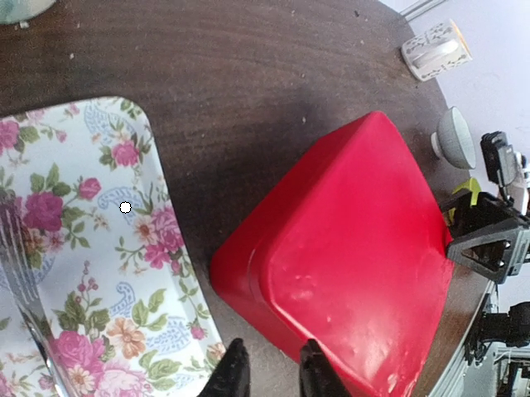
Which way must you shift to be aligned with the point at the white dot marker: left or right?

Left

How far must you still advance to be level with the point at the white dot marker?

70 mm

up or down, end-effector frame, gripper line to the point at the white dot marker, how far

Up: 26 mm

